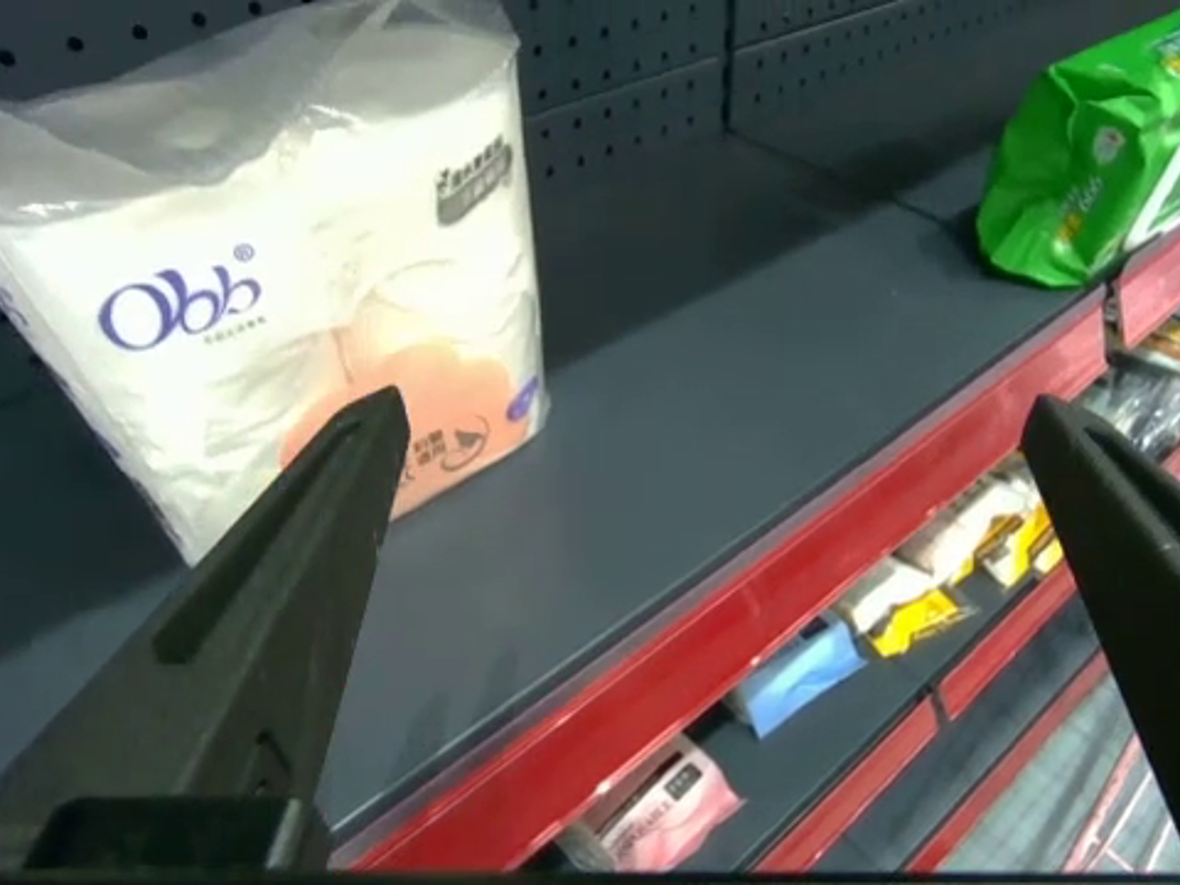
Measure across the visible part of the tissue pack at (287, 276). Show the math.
Physical size ≈ 15.8 cm
Opposite edges: (17, 327), (532, 230)
Size in the image = √((532 - 17)² + (327 - 230)²) = 524 px
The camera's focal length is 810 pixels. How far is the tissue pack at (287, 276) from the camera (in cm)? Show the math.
Depth = focal length × physical size / size in the image = 810 × 15.8 / 524 = 24.4 cm
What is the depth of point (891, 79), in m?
0.68
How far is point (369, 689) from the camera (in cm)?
27.8
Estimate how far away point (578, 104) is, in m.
0.54
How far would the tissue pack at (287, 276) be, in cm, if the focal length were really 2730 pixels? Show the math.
Depth = focal length × physical size / size in the image = 2730 × 15.8 / 524 = 82.3 cm
